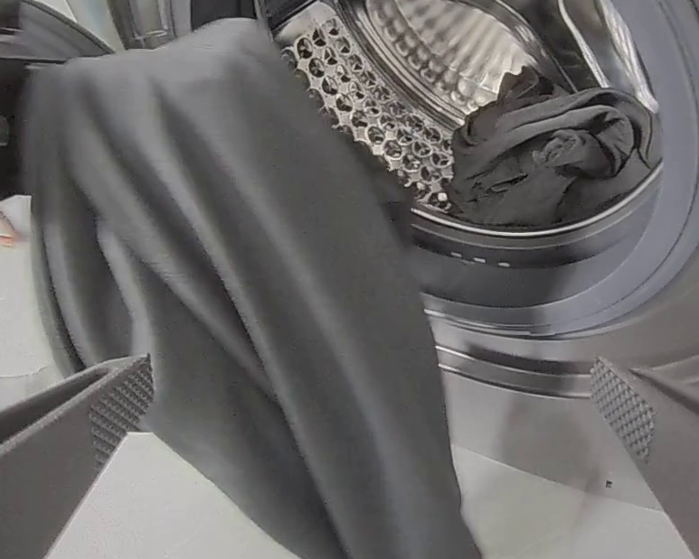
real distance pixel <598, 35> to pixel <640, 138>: 4.6in
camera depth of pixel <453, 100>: 20.7in
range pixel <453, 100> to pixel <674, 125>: 16.4in
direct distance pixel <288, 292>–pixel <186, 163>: 2.1in
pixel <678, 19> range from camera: 4.4in
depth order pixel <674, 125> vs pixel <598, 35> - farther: pixel <598, 35>
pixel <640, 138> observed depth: 13.0in
